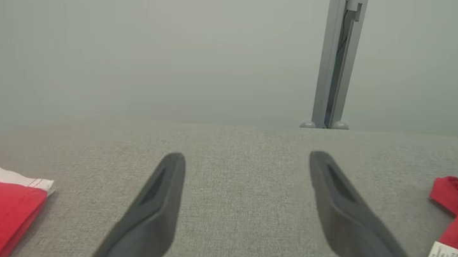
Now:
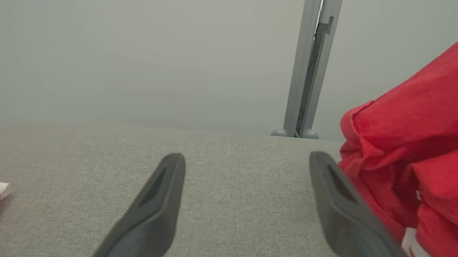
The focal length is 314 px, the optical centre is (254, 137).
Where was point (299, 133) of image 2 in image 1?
[327, 125]
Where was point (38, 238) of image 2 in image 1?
[86, 233]
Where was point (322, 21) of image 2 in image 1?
[349, 8]
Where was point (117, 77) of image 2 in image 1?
[145, 76]
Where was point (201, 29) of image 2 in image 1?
[226, 23]
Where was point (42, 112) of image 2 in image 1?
[75, 113]
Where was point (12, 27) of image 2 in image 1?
[43, 30]
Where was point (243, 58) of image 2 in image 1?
[269, 51]
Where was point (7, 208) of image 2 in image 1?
[54, 205]
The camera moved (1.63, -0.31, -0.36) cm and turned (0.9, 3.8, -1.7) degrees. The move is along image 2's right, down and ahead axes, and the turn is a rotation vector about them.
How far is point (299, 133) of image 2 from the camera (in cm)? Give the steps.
Same point in image 1: (327, 125)
Lens distortion: small
Without the rotation = (327, 125) rotated by (-0.9, -3.8, 1.7) degrees = (306, 132)
Parallax in x = 306 - 299 = 7 px, too small to triangulate
Depth ≈ 75.6 cm
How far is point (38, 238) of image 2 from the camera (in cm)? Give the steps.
Same point in image 1: (86, 233)
Lens distortion: too large to triangulate
Depth ≈ 23.2 cm
